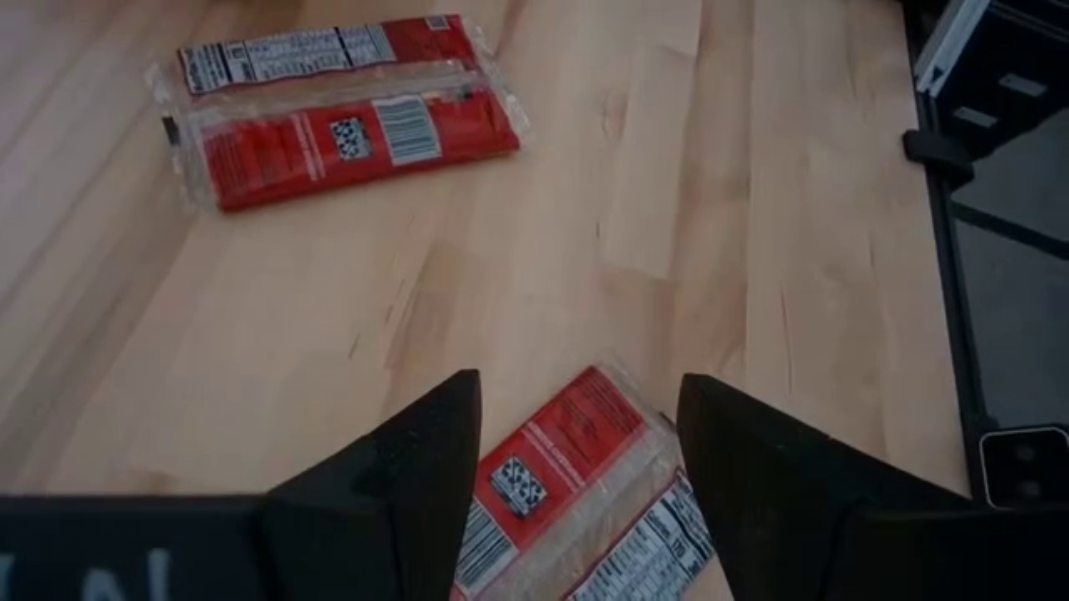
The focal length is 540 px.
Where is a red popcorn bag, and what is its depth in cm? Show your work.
Pixel: (309, 111)
Endpoints: (169, 138), (497, 69)
Size in the image = √((497 - 169)² + (138 - 69)²) = 335 px
Actual size ≈ 18.4 cm
Distance = focal length · actual size / size in the image = 540 · 18.4 / 335 = 29.7 cm
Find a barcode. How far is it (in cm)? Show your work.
Pixel: (410, 132)
Endpoints: (385, 136), (431, 122)
Size in the image = √((431 - 385)² + (136 - 122)²) = 48 px
Actual size ≈ 2.7 cm
Distance = focal length · actual size / size in the image = 540 · 2.7 / 48 = 30.4 cm
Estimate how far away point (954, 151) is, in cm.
41.3
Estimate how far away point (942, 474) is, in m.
0.315
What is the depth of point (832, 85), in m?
0.423
